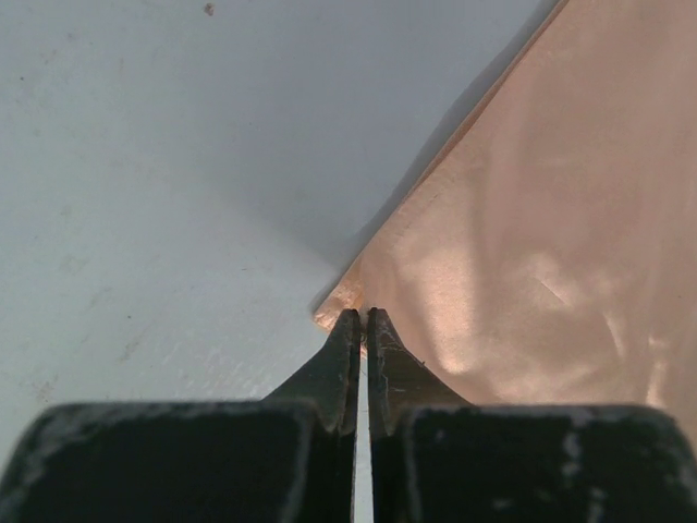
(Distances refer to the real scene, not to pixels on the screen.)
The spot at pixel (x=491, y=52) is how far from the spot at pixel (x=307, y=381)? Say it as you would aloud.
eleven centimetres
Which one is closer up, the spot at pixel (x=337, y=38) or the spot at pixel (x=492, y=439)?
the spot at pixel (x=492, y=439)
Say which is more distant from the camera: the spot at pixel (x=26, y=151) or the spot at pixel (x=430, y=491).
the spot at pixel (x=26, y=151)
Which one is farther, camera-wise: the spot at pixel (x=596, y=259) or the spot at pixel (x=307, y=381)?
the spot at pixel (x=596, y=259)
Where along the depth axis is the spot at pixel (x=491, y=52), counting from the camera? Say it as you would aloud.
fourteen centimetres
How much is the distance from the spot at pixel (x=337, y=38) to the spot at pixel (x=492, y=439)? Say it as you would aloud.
thirteen centimetres
